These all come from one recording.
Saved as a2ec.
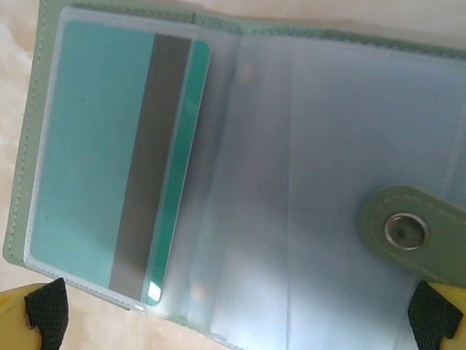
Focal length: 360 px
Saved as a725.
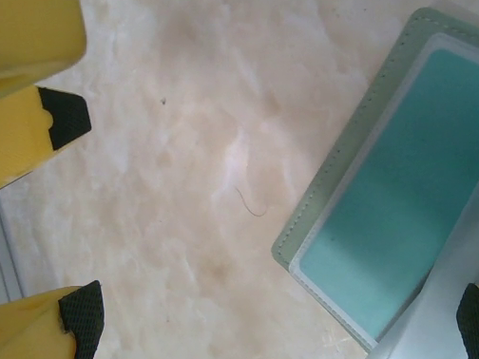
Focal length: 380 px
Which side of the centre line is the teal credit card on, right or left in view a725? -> right
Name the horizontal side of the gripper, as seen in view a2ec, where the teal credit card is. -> left
